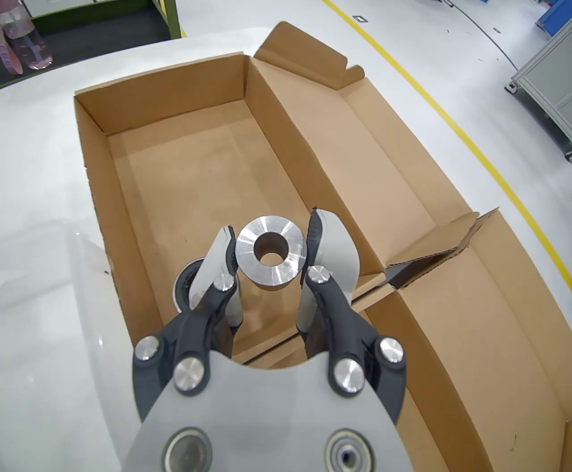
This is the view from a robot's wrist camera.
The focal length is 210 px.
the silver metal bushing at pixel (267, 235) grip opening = 3.8 centimetres
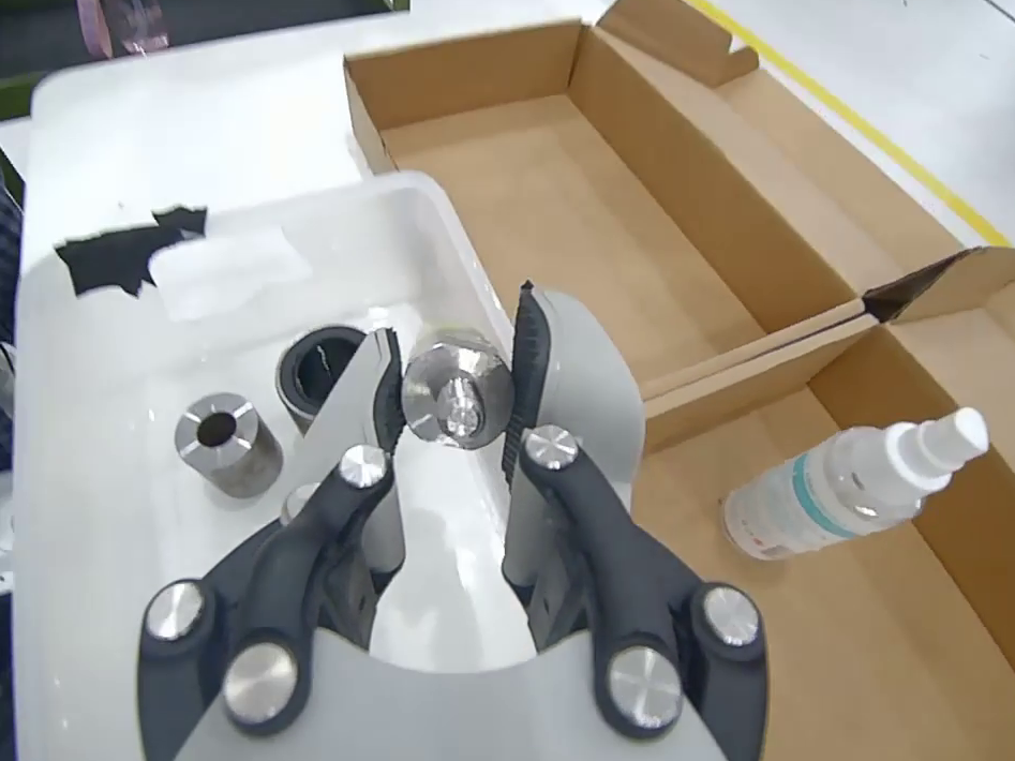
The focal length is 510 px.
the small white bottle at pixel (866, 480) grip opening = 4.0 centimetres
